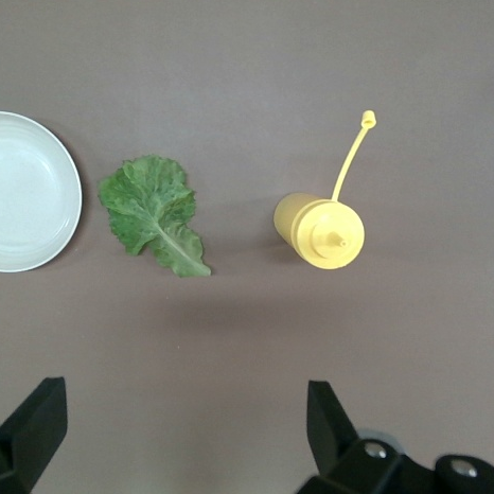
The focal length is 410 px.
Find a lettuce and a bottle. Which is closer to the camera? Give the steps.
Lettuce: pixel (154, 213), depth ~ 51.2 cm
Bottle: pixel (321, 230), depth ~ 36.2 cm
Compare the depths: 36.2 < 51.2
Closer: bottle
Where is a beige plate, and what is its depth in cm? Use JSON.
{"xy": [1, 191], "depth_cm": 52.5}
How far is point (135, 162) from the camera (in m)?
0.512
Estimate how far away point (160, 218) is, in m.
0.517
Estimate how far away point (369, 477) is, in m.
0.095
